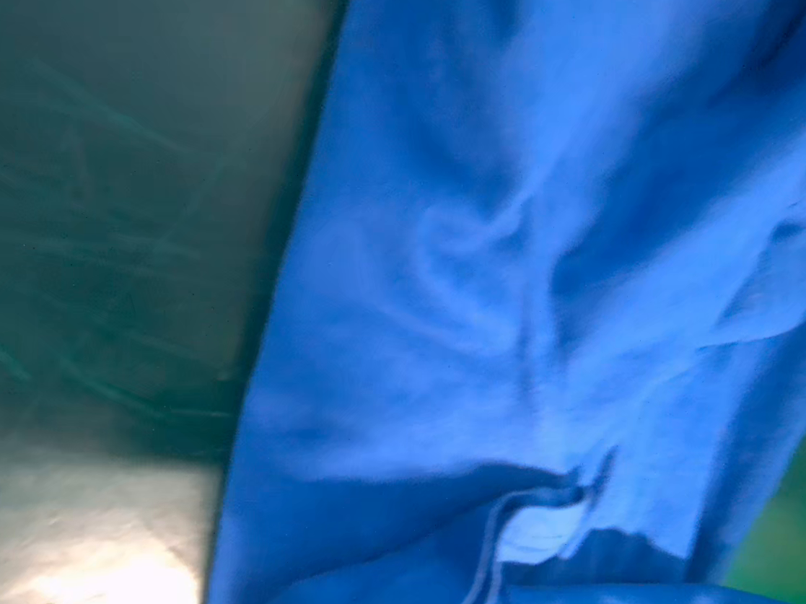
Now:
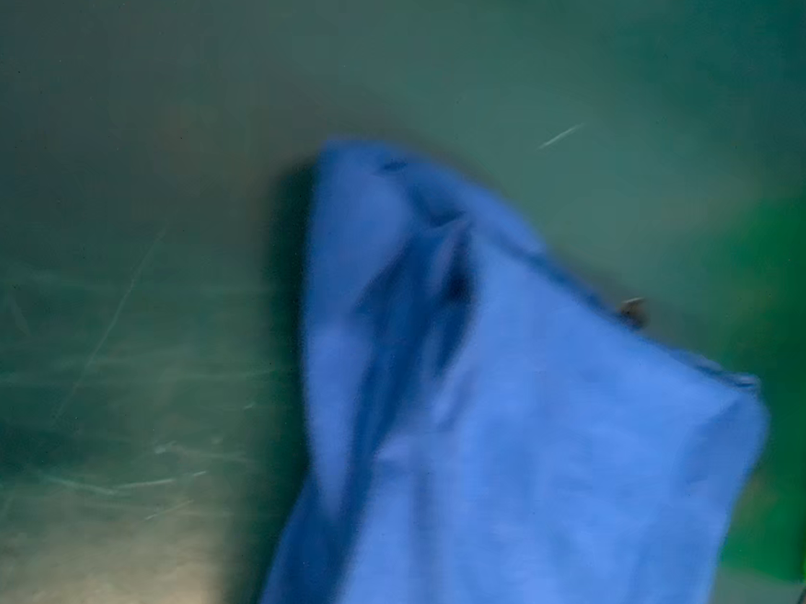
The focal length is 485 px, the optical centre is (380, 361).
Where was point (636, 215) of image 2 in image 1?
hidden
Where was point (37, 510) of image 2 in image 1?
[68, 418]
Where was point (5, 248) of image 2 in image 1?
[73, 69]
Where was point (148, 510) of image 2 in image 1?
[197, 444]
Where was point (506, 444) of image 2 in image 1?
moved
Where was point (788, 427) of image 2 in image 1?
out of view
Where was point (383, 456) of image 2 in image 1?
moved
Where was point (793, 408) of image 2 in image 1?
out of view
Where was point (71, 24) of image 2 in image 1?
out of view
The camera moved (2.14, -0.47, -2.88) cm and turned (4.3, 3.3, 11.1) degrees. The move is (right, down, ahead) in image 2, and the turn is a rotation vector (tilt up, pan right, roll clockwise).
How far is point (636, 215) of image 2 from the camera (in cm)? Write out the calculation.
Match in image 1: hidden, so can't triangulate
Depth by eye ≈ 23.0 cm
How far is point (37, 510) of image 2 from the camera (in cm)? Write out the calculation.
Match in image 1: (68, 418)
Lens distortion: small, but non-square pixels can throw off triangulation
Depth by eye ≈ 12.0 cm
